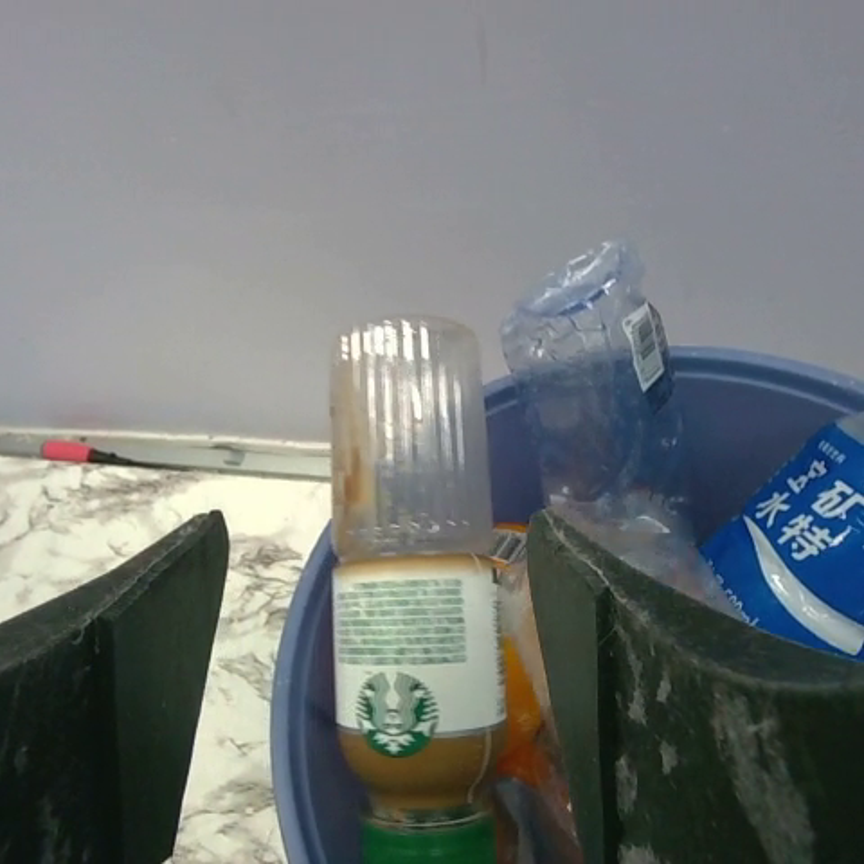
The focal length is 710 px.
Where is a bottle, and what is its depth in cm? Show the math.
Location: (414, 580)
Opposite edges: (333, 594), (495, 588)
Apparent size = √((495 - 333)² + (594 - 588)²) = 162 px
Real size ≈ 5.0 cm
Depth = focal length × real size / apparent size = 710 × 5.0 / 162 = 21.9 cm
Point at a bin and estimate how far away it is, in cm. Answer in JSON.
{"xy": [753, 405], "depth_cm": 26.5}
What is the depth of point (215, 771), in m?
0.483
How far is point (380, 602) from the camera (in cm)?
20.7
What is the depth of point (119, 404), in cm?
67.4
